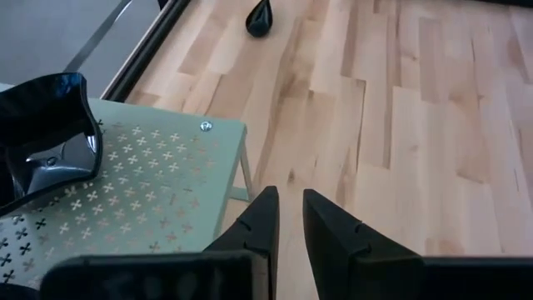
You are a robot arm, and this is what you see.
1. What is the separation between the fingertips and the thin black leaf-shaped plate at (51, 134), in mm? Reply in plain English.
196 mm, roughly.
